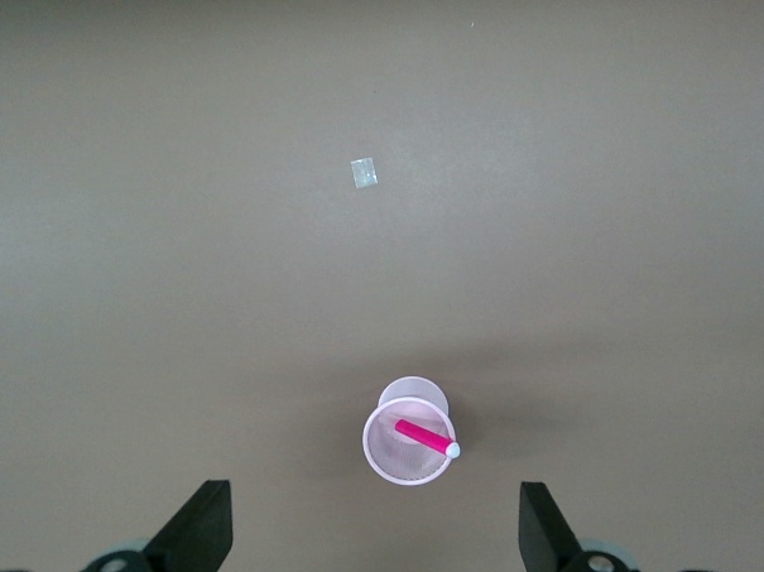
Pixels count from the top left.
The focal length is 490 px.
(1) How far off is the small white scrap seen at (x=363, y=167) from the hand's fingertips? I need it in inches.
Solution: 17.2 in
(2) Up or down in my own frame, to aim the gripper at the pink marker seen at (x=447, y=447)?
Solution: Down
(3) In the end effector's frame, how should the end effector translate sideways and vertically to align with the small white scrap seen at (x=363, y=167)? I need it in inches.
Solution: 1.6 in to the left; 7.3 in up
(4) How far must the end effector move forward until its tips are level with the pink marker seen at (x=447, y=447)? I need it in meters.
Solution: 0.288 m
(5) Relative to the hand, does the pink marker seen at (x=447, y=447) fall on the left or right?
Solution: Right
